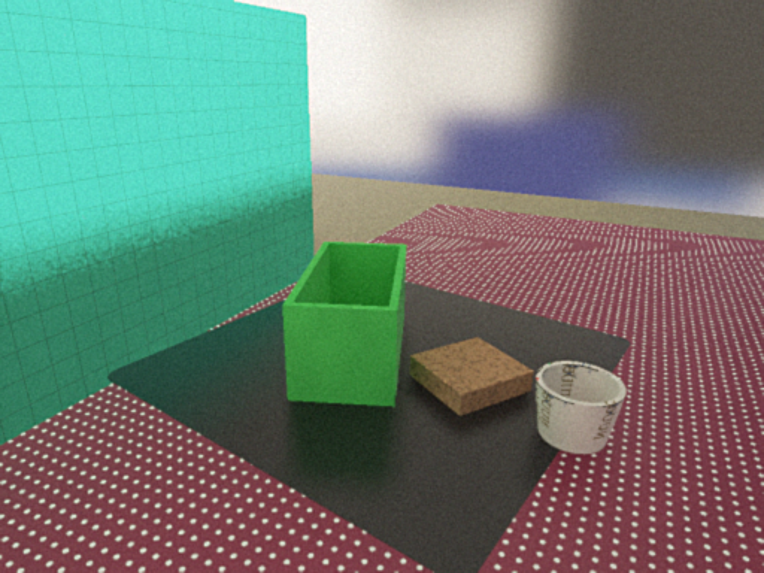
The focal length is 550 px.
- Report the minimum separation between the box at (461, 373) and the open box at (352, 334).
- 1.1 cm.
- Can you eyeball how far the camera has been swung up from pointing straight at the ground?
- 69 deg.
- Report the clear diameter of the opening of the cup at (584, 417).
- 5.8 cm.
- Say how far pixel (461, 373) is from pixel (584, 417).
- 11.6 cm.
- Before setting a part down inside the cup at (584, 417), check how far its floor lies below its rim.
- 4.5 cm.
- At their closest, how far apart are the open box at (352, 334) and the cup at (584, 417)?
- 11.3 cm.
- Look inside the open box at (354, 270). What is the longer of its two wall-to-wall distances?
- 17.4 cm.
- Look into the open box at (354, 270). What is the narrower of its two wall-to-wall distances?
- 8.0 cm.
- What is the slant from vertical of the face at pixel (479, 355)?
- 90 deg.
